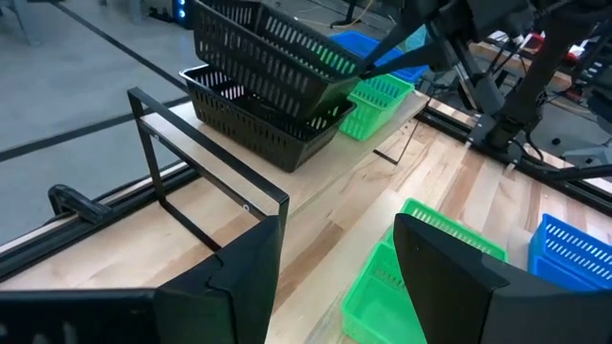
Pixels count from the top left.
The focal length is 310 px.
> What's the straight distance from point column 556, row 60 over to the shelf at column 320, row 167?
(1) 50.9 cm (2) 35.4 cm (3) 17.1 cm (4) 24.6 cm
1
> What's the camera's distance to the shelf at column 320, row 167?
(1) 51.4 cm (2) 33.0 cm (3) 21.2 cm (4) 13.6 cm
2
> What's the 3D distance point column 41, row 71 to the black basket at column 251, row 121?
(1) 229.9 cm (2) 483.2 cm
1
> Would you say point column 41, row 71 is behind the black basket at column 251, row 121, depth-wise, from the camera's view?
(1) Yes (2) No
1
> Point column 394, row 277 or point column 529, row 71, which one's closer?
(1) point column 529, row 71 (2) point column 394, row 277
2
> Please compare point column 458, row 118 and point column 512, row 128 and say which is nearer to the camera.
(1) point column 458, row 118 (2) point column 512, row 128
2
